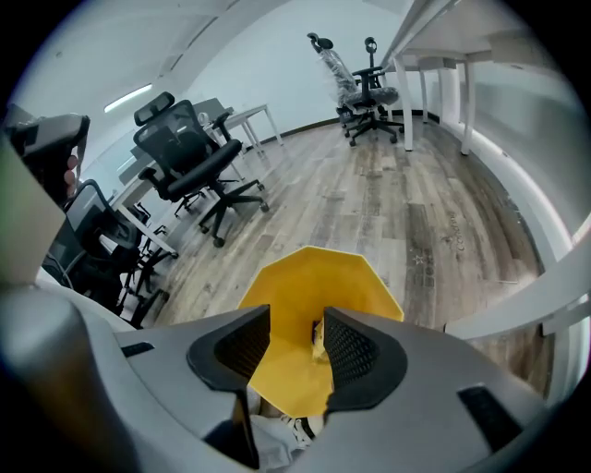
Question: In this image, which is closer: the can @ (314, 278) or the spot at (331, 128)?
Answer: can @ (314, 278)

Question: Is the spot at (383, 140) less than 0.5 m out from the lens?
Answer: No

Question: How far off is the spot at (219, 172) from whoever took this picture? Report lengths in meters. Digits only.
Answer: 0.679

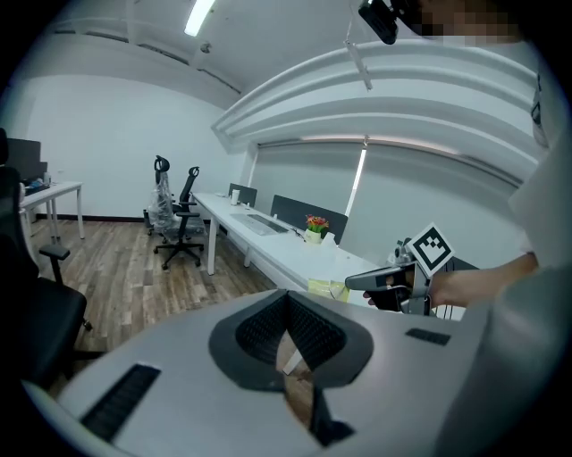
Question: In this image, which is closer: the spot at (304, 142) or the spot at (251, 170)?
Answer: spot at (304, 142)

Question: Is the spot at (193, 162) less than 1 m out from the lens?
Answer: No

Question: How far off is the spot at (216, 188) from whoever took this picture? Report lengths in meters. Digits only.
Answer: 2.611

